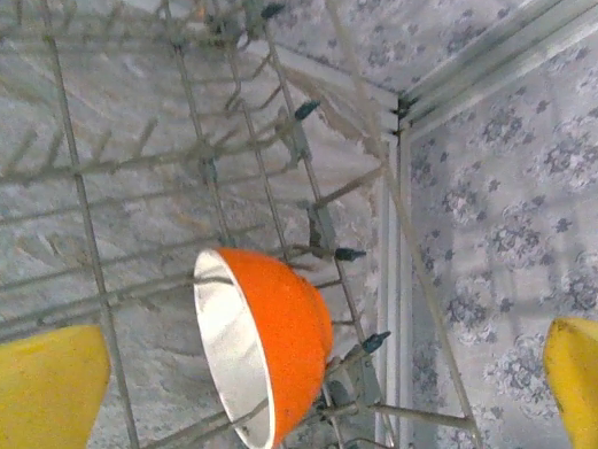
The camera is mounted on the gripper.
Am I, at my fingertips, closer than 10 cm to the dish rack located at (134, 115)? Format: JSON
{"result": false}
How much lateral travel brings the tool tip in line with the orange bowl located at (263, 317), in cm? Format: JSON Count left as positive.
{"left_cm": 3}
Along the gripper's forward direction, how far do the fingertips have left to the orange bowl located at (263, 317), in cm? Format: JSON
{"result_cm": 10}
